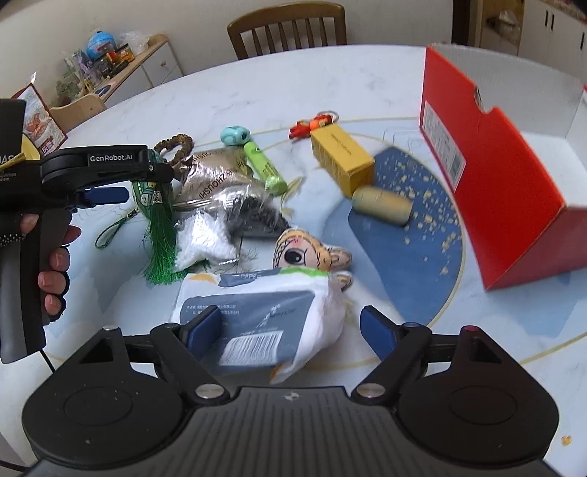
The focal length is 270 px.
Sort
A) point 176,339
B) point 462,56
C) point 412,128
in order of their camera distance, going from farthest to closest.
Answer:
1. point 412,128
2. point 462,56
3. point 176,339

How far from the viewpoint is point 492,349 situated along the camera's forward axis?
65 millimetres

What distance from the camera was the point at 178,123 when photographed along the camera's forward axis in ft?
1.280

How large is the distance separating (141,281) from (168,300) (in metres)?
0.043

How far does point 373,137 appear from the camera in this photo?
0.935 feet

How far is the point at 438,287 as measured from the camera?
0.612ft

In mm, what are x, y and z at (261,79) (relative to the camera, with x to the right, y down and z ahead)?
(-51, -287, 415)

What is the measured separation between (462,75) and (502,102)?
0.147m

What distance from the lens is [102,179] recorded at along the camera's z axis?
15.6cm

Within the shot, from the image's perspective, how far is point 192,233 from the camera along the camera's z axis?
0.737 ft

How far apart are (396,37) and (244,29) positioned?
0.671m

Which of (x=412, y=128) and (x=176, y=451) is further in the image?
(x=412, y=128)

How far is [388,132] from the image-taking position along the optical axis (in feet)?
0.938

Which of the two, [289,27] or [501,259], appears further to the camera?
[289,27]

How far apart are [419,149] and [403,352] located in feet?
0.844

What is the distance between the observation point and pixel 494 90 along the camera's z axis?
0.214 metres

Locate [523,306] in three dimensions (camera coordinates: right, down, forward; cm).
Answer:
(18.9, 5.0, 15.9)

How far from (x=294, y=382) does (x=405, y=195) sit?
0.185m

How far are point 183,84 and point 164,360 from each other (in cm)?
59.4

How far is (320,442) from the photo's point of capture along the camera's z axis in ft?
0.134

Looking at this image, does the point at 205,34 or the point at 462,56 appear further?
the point at 205,34

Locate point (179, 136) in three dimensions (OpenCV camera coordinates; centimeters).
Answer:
(-15.4, -15.0, 33.9)

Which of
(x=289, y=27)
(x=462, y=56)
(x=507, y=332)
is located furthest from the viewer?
(x=289, y=27)
